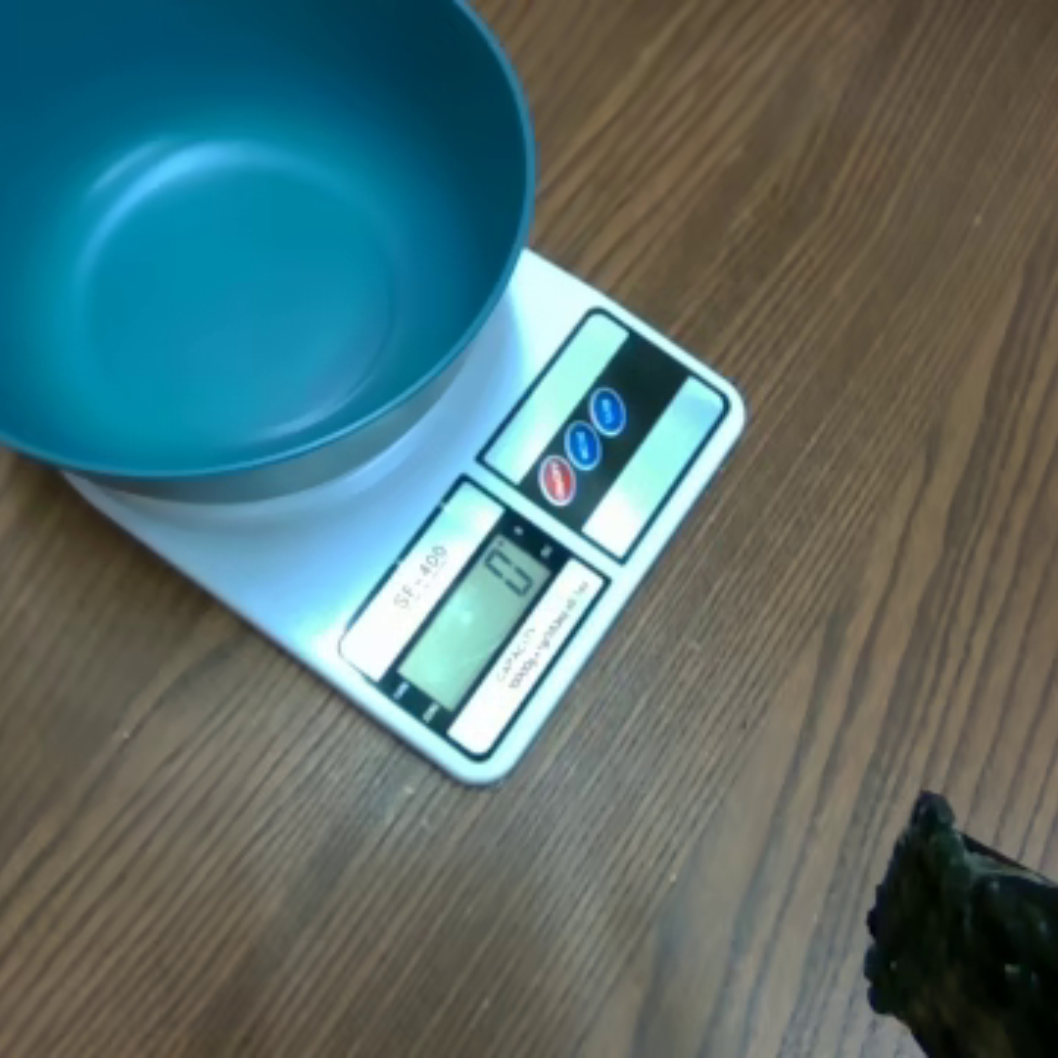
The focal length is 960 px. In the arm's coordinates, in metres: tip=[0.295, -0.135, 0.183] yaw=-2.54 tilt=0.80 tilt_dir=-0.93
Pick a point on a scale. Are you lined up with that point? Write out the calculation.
Scale: pixel (445, 571)
Where the gripper would land if lowered straight down: (457, 871)
Error right in the picture ≈ -0.004 m
Error up in the picture ≈ 0.085 m
Picture right, in the arm's axes = (cos(yaw), sin(yaw)) = (cos(-2.54), sin(-2.54)) = (-0.824, -0.566)
Picture up, in the arm's axes = (-sin(yaw), cos(yaw)) = (0.566, -0.824)
Move = error right * picture right + error up * picture up = -0.004 * (-0.824, -0.566) + 0.085 * (0.566, -0.824) = (0.051, -0.068) m
New position = tip + move = (0.295, -0.135) + (0.051, -0.068) = (0.346, -0.203) m
Distance to move = sqrt(0.051^2 + (-0.068)^2) = 0.085 m
Lined up (within 0.02 m)? 0.085 >= 0.02, so no
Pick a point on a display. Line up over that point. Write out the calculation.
Display: pixel (477, 618)
Where the gripper would land if lowered straight down: (457, 871)
Error right in the picture ≈ 0.006 m
Error up in the picture ≈ 0.071 m
Picture right, in the arm's axes = (cos(yaw), sin(yaw)) = (cos(-2.54), sin(-2.54)) = (-0.824, -0.566)
Picture up, in the arm's axes = (-sin(yaw), cos(yaw)) = (0.566, -0.824)
Move = error right * picture right + error up * picture up = 0.006 * (-0.824, -0.566) + 0.071 * (0.566, -0.824) = (0.035, -0.062) m
New position = tip + move = (0.295, -0.135) + (0.035, -0.062) = (0.330, -0.197) m
Distance to move = sqrt(0.035^2 + (-0.062)^2) = 0.071 m
Already lined up (within 0.02 m)? 0.071 >= 0.02, so no
